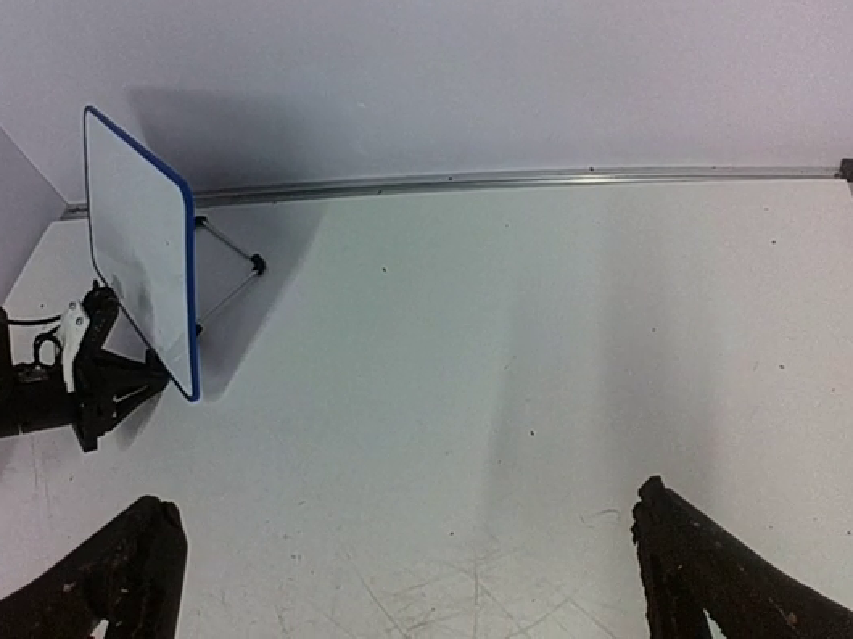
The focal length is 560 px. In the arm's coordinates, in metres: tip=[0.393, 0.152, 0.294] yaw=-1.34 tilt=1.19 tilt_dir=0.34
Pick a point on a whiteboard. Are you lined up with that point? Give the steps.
Whiteboard: at (142, 203)
Spot straight below the gripper: (534, 613)
Gap right in the image ≈ -0.272 m
Gap up in the image ≈ 0.301 m
Image right, in the arm's axes = (cos(yaw), sin(yaw)) = (cos(-1.34), sin(-1.34)) = (0.229, -0.973)
Image up, in the arm's axes = (-sin(yaw), cos(yaw)) = (0.973, 0.229)
Move = gap right × image right + gap up × image up = -0.272 × (0.229, -0.973) + 0.301 × (0.973, 0.229) = (0.231, 0.334) m
Target = tip + move = (0.393, 0.152) + (0.231, 0.334) = (0.624, 0.486) m
Distance to move = √(0.231² + 0.334²) = 0.406 m
Lined up (within 0.02 m)? 0.406 ≥ 0.02, so no
